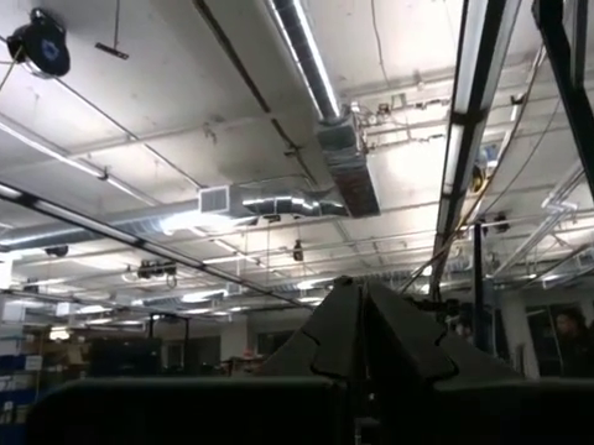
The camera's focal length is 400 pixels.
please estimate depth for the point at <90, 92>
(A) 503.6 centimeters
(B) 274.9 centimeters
B

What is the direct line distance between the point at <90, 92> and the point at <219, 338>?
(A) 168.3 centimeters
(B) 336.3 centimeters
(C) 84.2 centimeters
B

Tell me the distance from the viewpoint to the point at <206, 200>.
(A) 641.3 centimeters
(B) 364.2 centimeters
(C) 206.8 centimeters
B

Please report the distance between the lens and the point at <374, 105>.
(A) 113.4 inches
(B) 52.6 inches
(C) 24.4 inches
A

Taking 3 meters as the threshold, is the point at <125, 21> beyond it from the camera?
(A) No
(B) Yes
A

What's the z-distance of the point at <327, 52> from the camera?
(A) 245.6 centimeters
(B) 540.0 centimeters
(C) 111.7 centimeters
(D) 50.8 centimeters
A

